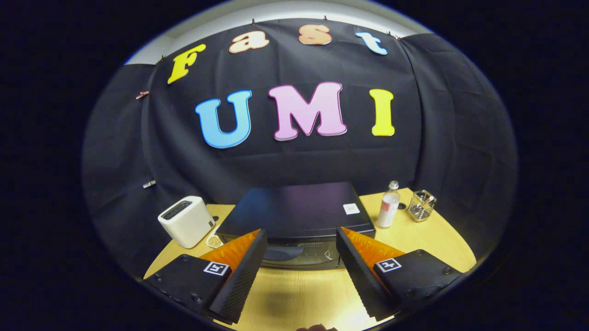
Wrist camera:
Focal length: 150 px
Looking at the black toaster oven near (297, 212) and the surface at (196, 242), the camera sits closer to the black toaster oven near (297, 212).
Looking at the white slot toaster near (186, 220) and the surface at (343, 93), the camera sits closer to the white slot toaster near (186, 220).
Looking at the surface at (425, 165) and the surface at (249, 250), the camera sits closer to the surface at (249, 250).
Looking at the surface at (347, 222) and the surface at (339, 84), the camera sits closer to the surface at (347, 222).
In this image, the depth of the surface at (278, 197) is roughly 408 mm.
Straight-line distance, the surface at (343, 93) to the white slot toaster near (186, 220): 952 mm.
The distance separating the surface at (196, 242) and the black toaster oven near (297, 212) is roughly 472 mm.
